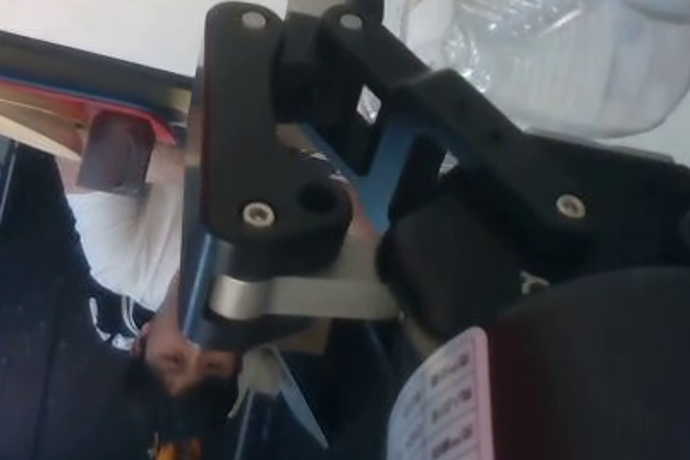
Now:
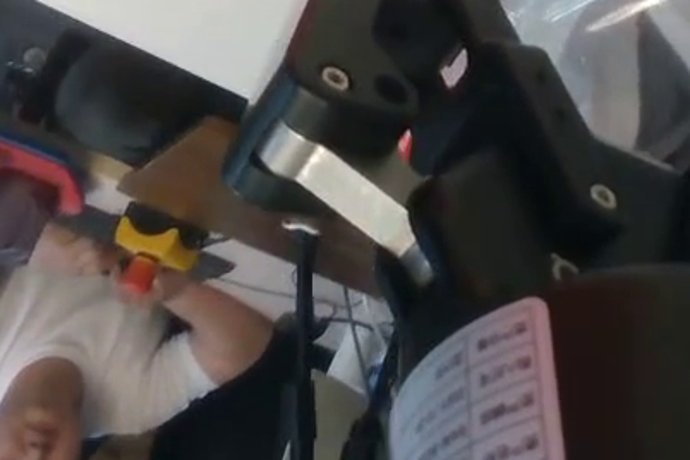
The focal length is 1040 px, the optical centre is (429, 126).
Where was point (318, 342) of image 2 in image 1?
hidden
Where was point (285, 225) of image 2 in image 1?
hidden
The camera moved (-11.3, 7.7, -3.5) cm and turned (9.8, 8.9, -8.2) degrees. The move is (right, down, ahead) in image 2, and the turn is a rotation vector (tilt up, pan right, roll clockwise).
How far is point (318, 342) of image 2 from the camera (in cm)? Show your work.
In image 1: hidden, so can't triangulate
Depth by eye ~ 175.5 cm
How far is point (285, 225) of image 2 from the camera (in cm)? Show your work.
In image 1: hidden, so can't triangulate
Depth by eye ~ 108.2 cm
